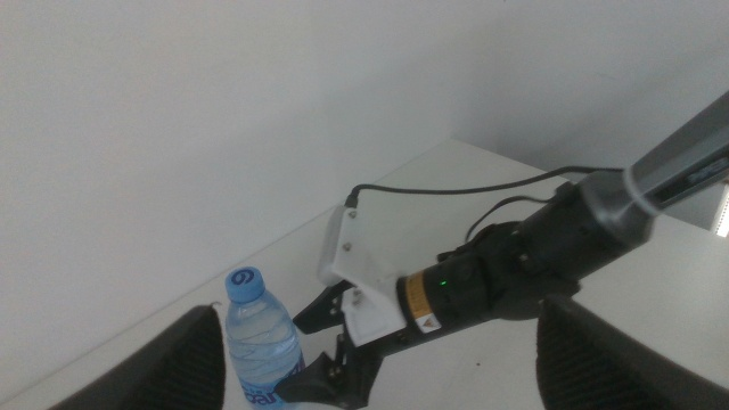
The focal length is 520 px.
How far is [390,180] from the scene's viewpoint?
33.28 inches

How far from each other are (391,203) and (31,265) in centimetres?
46.8

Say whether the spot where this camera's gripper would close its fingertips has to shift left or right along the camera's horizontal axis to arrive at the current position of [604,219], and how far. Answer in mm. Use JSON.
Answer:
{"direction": "right", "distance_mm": 143}

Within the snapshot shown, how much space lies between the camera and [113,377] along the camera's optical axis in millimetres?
85

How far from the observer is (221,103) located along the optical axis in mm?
611

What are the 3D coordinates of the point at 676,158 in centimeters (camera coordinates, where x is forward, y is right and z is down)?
(29.5, 17.7, -2.6)

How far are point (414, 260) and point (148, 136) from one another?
356 millimetres

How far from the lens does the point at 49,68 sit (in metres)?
0.474

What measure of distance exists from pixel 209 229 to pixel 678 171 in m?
0.540

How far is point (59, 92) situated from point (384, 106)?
1.488 feet

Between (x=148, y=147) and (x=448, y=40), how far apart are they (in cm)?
51.0

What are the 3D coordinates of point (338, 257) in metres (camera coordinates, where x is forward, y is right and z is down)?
(0.395, -0.020, 0.041)

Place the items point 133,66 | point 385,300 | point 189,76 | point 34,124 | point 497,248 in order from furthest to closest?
point 189,76 → point 133,66 → point 34,124 → point 385,300 → point 497,248

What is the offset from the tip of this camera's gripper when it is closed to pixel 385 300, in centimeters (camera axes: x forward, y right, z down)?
(28.4, 1.2, 4.3)

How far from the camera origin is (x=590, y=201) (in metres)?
0.320

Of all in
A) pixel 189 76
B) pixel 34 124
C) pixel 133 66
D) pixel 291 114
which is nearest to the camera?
pixel 34 124

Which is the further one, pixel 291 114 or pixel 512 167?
pixel 512 167

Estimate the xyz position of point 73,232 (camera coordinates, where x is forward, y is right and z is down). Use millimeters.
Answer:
(555, -312, 30)

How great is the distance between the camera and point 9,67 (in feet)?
1.481

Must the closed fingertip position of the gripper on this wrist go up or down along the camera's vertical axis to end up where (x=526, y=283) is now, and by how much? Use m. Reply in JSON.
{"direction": "down", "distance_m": 0.024}

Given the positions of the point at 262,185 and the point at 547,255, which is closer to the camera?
the point at 547,255

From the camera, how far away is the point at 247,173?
26.76 inches

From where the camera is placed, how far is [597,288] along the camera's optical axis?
612 mm

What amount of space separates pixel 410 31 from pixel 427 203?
0.262 metres

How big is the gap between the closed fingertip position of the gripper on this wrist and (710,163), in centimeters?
25.3

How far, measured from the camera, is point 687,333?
550 millimetres

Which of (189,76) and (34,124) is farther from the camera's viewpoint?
(189,76)
